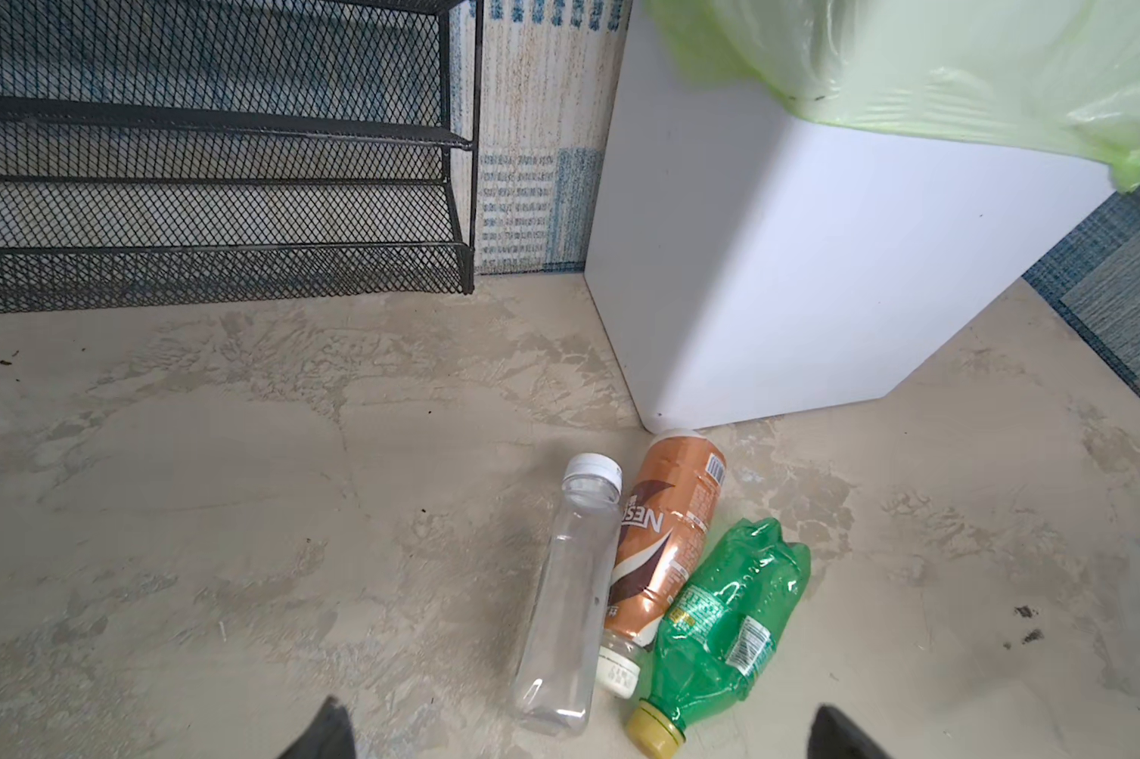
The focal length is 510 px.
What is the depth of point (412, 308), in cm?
45.2
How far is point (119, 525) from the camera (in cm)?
31.6
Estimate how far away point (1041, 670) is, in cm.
37.8
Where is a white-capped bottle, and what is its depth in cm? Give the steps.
Pixel: (551, 694)
Edges: (537, 586), (606, 600)
Apparent size = sqrt((606 - 537)^2 + (600 - 586)^2) = 70 px
Real size ≈ 3.8 cm
Distance = focal length * real size / apparent size = 510 * 3.8 / 70 = 27.7 cm
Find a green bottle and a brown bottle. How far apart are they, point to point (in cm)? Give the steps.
Green bottle: at (722, 628), depth ≈ 31.7 cm
Brown bottle: at (672, 499), depth ≈ 32.8 cm
Gap in the image plane ≈ 8.0 cm
Depth gap = 32.8 - 31.7 = 1.1 cm
Distance = sqrt(gap in the image plane^2 + depth gap^2) = sqrt(8.0^2 + 1.1^2) = 8.1 cm
